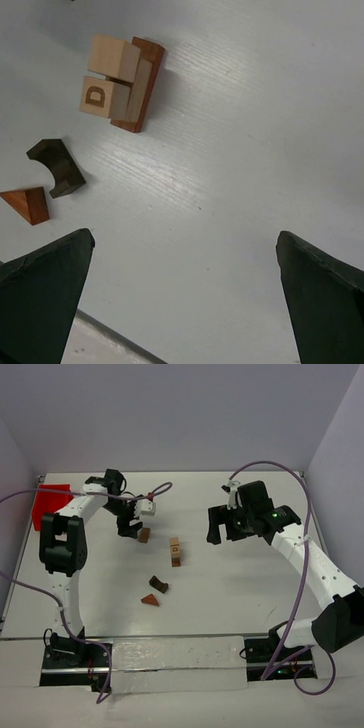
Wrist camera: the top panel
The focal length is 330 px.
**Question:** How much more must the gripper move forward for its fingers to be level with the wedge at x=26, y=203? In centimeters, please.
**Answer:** ~14.8 cm

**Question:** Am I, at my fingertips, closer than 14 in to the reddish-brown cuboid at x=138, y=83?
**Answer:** yes

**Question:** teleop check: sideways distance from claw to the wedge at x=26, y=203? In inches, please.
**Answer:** 7.4 in to the left

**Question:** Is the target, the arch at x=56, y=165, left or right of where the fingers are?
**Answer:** left

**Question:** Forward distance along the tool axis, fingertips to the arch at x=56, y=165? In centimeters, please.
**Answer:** ~18.0 cm

